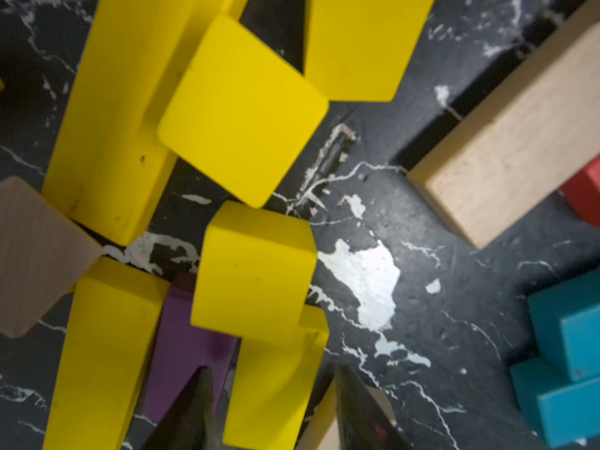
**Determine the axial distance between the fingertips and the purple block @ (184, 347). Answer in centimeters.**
0.9

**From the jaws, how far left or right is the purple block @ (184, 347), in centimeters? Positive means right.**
-3.3

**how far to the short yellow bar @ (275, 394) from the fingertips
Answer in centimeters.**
1.5

